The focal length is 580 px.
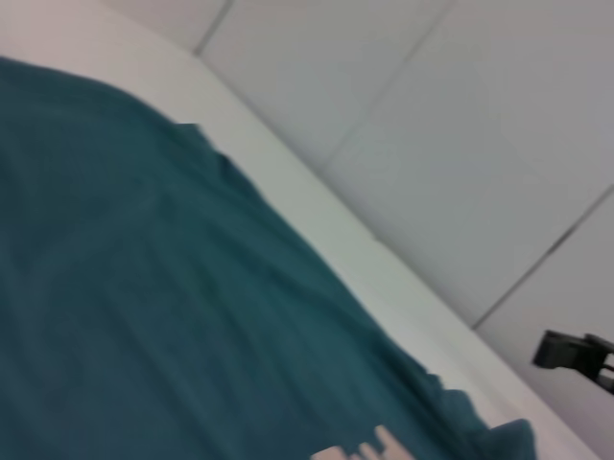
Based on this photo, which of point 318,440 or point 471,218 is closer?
point 318,440

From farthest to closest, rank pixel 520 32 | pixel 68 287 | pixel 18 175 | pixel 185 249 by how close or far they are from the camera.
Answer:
pixel 520 32, pixel 185 249, pixel 18 175, pixel 68 287

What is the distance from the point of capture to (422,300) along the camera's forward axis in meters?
0.832

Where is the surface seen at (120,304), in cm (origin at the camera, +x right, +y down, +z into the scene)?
(-10.7, 4.2, 35.0)

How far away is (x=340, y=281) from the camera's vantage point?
63.7 cm

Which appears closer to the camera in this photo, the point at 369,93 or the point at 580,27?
the point at 580,27

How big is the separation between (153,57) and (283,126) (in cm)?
27.5

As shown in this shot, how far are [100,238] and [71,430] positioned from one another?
0.548 feet

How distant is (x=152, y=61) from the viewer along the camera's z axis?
2.990ft

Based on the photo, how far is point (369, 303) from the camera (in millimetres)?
664

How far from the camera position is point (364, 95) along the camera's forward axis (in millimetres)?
1035

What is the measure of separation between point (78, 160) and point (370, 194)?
2.075 feet

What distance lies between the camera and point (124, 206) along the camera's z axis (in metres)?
0.454

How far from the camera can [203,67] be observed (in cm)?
116.2

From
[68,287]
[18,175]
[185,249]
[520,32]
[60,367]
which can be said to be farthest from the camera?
[520,32]

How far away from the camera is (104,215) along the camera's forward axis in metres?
0.423

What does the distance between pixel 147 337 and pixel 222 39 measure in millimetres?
966

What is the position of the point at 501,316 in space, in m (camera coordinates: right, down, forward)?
(0.309, 0.127, 0.907)

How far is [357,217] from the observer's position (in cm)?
102.9

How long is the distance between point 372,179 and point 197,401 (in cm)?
74.5

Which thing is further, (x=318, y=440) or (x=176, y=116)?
(x=176, y=116)

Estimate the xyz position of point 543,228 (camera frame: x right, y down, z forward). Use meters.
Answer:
(0.364, -0.009, 0.883)

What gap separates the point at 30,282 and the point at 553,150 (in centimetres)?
78.4
